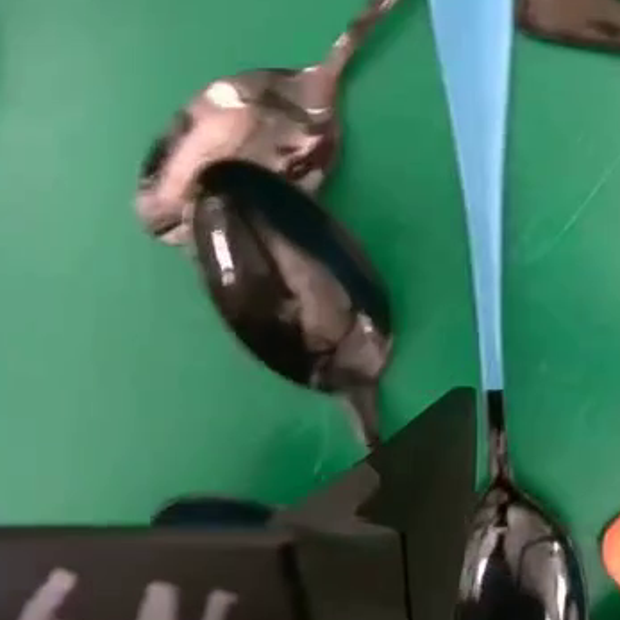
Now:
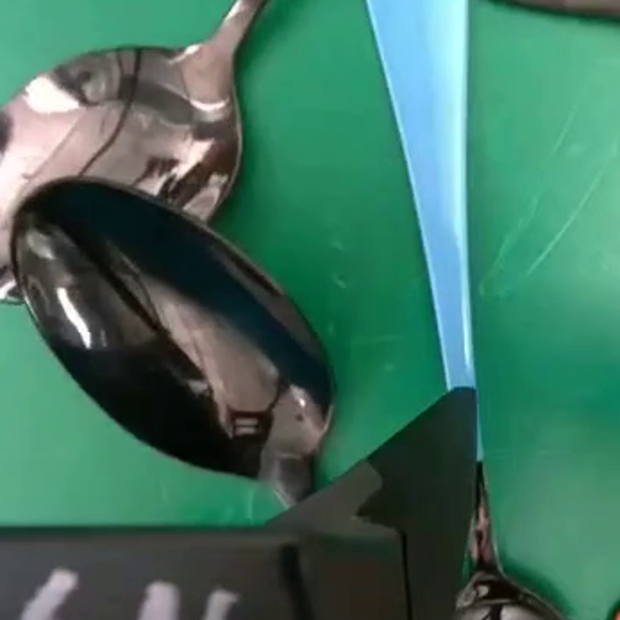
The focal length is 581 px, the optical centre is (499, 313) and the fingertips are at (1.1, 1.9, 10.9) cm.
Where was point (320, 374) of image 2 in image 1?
[384, 310]
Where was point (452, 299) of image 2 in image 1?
[487, 268]
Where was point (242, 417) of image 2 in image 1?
[324, 341]
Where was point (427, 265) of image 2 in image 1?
[472, 235]
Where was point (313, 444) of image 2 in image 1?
[375, 370]
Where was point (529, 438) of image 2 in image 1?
[543, 378]
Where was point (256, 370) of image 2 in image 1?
[337, 304]
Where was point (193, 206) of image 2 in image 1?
[306, 181]
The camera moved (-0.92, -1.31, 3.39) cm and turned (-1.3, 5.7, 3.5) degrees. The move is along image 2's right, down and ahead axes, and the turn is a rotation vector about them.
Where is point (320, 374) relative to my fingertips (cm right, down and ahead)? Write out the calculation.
Same point in image 1: (384, 310)
Lens distortion: small
Corrected for the turn = (384, 310) rotated by (1.3, -5.7, -3.5) degrees = (322, 306)
Shift in y = 306 - 374 = -68 px
Pixels from centre = 306 - 313 = -7 px
Depth = (focal length · move down - pixels from centre · move ahead) / shift = (581 · (-1.31) - (-7) · 3.39) / (-68) = (-761.11 - (-23.73)) / (-68) = -737.38 / (-68) = 10.8 cm
Right of the camera = (x - centre x) · depth / focal length = (320 - 499) · 10.8 / 581 = -3.3 cm
Down from the camera = (y - centre y) · depth / focal length = (374 - 313) · 10.8 / 581 = 1.1 cm
From the fingertips = (right, down, depth) - fingertips = (-3.3, 1.1, 10.8) - (1.1, 1.9, 10.9) = (-4.4, -0.8, -0.1) cm
Between the fingers? maybe
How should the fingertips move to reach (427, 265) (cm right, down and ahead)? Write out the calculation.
Same point in image 1: (472, 235)
Lens distortion: small
Corrected for the turn = (472, 235) rotated by (1.3, -5.7, -3.5) degrees = (408, 224)
Shift in y = 224 - 265 = -41 px
Pixels from centre = 224 - 313 = -89 px
Depth = (focal length · move down - pixels from centre · move ahead) / shift = (581 · (-1.31) - (-89) · 3.39) / (-41) = (-761.11 - (-301.71)) / (-41) = -459.4 / (-41) = 11.2 cm
Right of the camera = (x - centre x) · depth / focal length = (427 - 499) · 11.2 / 581 = -1.4 cm
Down from the camera = (y - centre y) · depth / focal length = (265 - 313) · 11.2 / 581 = -0.9 cm
From the fingertips = (right, down, depth) - fingertips = (-1.4, -0.9, 11.2) - (1.1, 1.9, 10.9) = (-2.5, -2.8, 0.3) cm
Between the fingers? no
